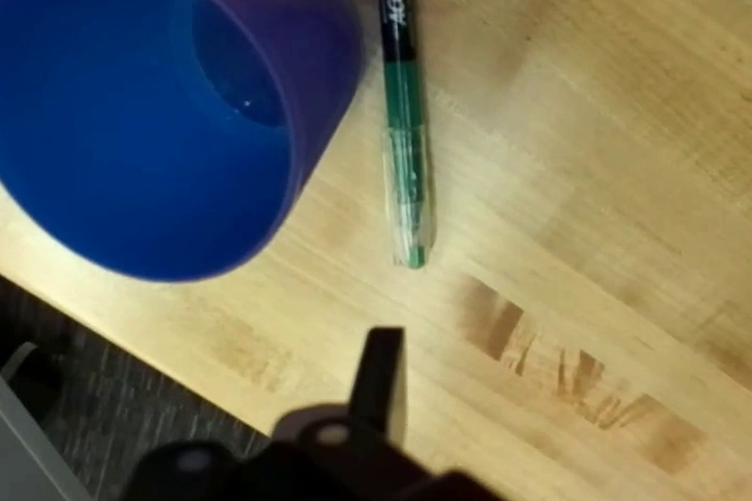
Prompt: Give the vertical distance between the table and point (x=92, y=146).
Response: 0.067 metres

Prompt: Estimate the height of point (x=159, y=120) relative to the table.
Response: 0.035 metres

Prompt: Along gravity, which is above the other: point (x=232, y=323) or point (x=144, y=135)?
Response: Point (x=144, y=135)

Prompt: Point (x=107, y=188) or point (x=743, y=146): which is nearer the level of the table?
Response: Point (x=743, y=146)

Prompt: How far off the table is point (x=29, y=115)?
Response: 0.082 metres

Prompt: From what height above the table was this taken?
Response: 0.252 metres

